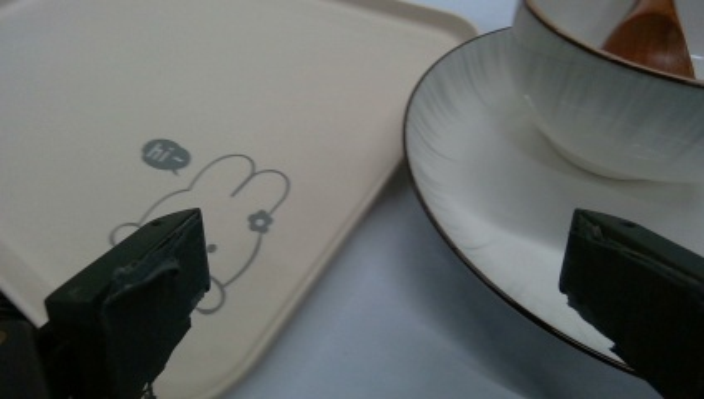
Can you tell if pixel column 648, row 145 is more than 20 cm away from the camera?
nope
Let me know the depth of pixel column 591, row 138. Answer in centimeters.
Looks like 12.7 cm.
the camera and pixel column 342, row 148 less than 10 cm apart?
nope
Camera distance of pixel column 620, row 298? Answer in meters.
Roughly 0.072 m.
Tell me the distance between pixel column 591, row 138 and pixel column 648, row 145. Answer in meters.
Approximately 0.016 m.
